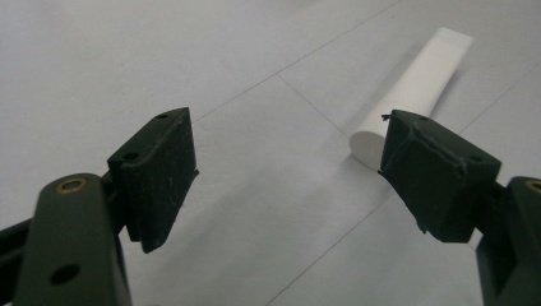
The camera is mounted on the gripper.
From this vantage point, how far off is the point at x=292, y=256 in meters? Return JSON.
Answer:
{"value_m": 0.113}
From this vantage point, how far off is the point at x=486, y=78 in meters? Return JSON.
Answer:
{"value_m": 0.155}
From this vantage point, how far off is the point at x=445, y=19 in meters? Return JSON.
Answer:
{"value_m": 0.182}
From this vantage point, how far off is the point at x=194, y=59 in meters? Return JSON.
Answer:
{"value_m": 0.176}
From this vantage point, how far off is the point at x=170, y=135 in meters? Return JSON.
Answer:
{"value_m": 0.083}
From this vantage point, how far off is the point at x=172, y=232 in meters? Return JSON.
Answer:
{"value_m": 0.120}
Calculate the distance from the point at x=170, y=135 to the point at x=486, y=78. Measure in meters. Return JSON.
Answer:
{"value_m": 0.172}
